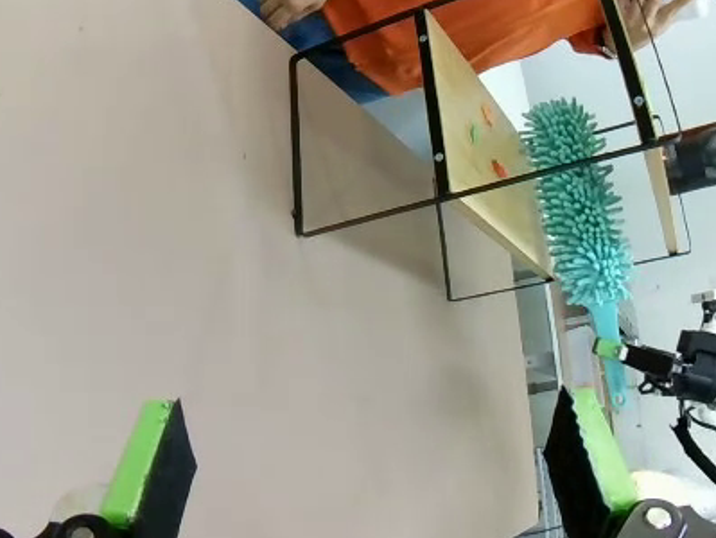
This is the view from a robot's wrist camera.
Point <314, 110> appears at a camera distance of 69.7cm.
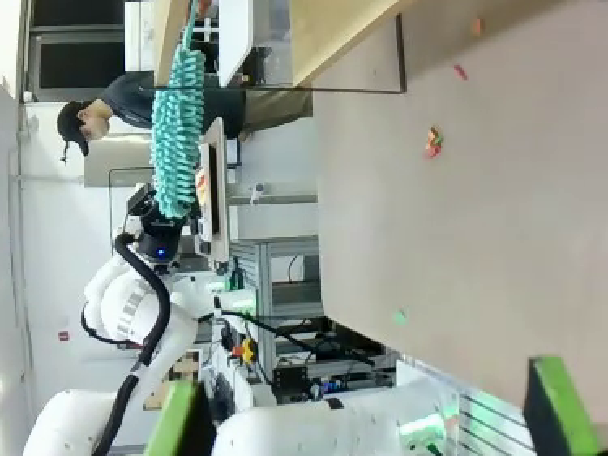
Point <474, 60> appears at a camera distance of 60.6cm.
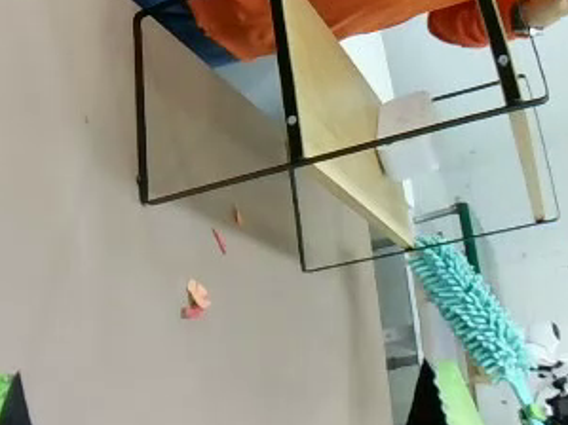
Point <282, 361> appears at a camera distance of 82.2cm.
